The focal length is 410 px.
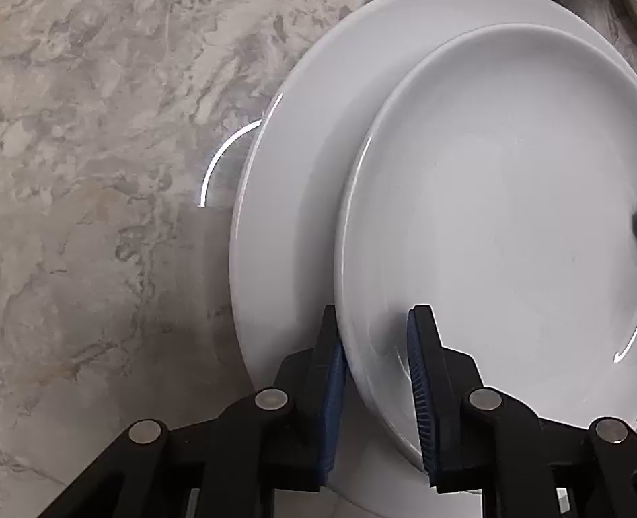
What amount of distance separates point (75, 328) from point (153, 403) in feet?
0.12

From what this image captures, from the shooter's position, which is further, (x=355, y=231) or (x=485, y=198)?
(x=485, y=198)

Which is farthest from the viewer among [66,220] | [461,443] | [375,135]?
[66,220]

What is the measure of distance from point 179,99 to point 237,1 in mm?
45

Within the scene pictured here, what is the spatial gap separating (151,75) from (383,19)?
83mm

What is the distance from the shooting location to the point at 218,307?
137 mm

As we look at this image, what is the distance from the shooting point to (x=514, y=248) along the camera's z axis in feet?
0.45

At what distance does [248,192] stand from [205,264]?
0.04 m

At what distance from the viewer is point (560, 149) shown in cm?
13.8

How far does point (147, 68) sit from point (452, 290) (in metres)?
0.13

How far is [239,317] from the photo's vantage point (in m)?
0.11

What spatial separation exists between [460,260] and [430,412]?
0.07m

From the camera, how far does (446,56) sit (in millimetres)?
109

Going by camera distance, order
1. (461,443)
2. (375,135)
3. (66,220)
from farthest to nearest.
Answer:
(66,220), (375,135), (461,443)

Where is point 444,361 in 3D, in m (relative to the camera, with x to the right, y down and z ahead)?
(0.029, 0.024, 0.091)

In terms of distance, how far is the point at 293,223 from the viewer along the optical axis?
4.43 inches

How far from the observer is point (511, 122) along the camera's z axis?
0.429 feet

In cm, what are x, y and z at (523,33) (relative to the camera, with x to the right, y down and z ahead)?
(6.9, -7.7, 11.3)

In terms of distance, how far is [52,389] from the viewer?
12.6 cm

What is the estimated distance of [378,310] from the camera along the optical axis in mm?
118

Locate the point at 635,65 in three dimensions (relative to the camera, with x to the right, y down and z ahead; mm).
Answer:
(187, -112, 172)

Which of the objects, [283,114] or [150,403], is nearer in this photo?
[283,114]

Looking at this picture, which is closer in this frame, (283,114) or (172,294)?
(283,114)
